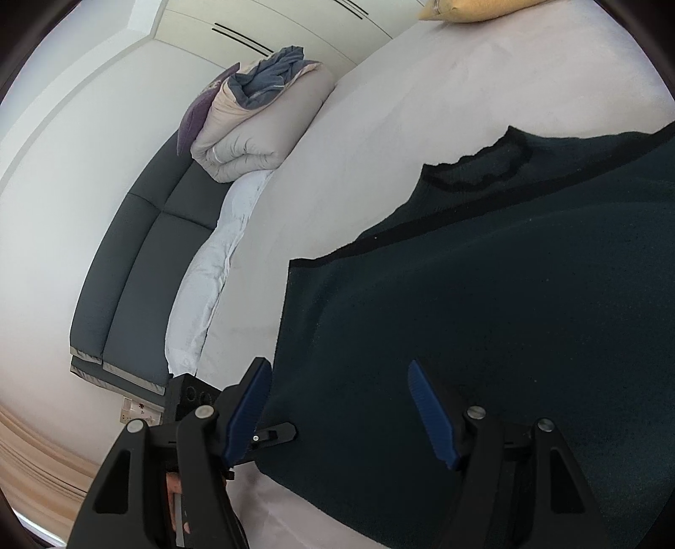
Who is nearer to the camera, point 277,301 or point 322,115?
point 277,301
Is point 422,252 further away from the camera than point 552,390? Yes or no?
yes
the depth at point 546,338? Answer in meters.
0.099 meters
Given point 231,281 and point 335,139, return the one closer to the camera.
point 335,139
